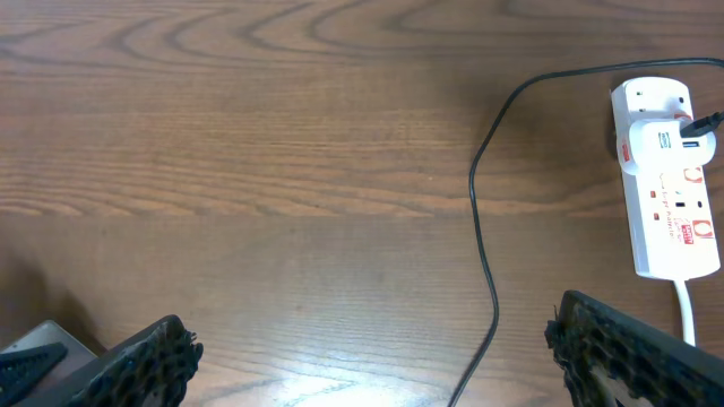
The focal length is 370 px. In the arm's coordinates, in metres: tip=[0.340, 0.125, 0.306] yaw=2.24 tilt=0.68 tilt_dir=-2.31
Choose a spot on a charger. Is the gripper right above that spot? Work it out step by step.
Charger: at (664, 141)
Going straight down, the gripper lands at: (398, 303)
Error right in the picture ≈ 0.248 m
Error up in the picture ≈ 0.146 m
Picture right, in the arm's axes = (cos(yaw), sin(yaw)) = (cos(2.24), sin(2.24)) = (-0.620, 0.784)
Picture up, in the arm's axes = (-sin(yaw), cos(yaw)) = (-0.784, -0.620)
Move = error right × picture right + error up × picture up = 0.248 × (-0.620, 0.784) + 0.146 × (-0.784, -0.620) = (-0.268, 0.104) m
Goal = tip + move = (0.340, 0.125) + (-0.268, 0.104) = (0.072, 0.229) m
Length of the move = √((-0.268)² + 0.104²) = 0.287 m
Lined up (within 0.02 m)? 0.287 ≥ 0.02, so no
